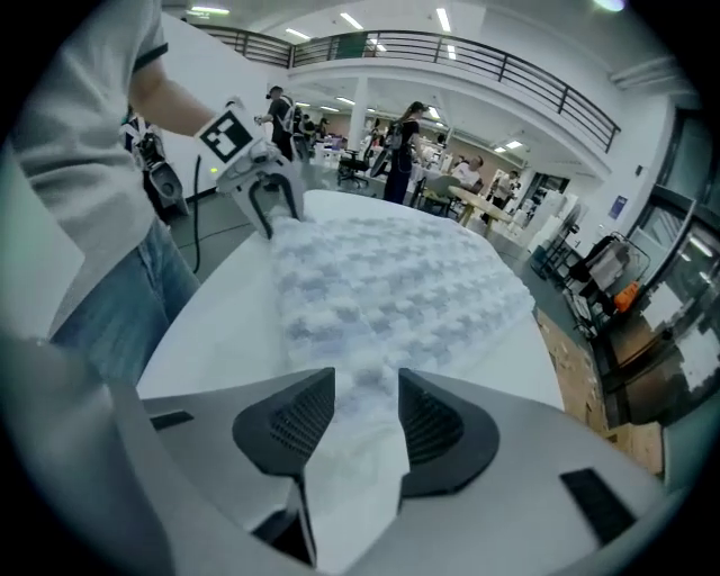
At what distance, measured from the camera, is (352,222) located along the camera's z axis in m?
0.340

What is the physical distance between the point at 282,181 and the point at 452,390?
315 millimetres

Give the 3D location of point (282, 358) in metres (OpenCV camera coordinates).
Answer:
(-0.081, 0.075, 0.156)

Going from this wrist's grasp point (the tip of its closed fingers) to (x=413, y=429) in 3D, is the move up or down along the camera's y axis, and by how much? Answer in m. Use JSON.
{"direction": "down", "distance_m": 0.031}

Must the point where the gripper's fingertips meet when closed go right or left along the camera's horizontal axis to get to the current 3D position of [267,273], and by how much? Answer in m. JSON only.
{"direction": "left", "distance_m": 0.130}

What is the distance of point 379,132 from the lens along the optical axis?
3.363 m

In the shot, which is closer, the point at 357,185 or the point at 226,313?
the point at 226,313

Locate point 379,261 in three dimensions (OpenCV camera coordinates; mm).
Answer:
(27, -37, 266)

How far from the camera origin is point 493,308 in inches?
9.77

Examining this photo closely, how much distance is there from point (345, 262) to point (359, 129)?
4833 mm

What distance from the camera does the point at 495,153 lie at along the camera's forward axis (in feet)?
11.426

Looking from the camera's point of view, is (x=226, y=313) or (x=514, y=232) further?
(x=514, y=232)

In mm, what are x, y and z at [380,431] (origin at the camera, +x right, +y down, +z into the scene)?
(16, 131, 124)

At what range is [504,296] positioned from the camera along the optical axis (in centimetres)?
27.9

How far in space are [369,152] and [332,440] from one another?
14.301ft

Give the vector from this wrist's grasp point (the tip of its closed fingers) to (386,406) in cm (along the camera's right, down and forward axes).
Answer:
(2.8, 5.8, 2.8)

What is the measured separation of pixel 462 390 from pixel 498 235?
14.498 ft

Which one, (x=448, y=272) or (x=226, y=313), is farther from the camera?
(x=448, y=272)

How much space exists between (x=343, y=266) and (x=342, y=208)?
0.727 feet

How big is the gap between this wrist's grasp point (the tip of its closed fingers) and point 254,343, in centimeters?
12.0

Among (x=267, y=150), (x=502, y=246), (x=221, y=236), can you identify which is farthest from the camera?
(x=502, y=246)

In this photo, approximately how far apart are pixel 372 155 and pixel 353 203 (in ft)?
13.153

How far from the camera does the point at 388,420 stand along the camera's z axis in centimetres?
13.0

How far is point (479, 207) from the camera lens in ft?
3.495

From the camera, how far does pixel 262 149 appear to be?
0.546 ft

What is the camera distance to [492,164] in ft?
12.217

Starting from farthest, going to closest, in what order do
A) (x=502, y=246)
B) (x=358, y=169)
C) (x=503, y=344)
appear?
(x=358, y=169) → (x=502, y=246) → (x=503, y=344)
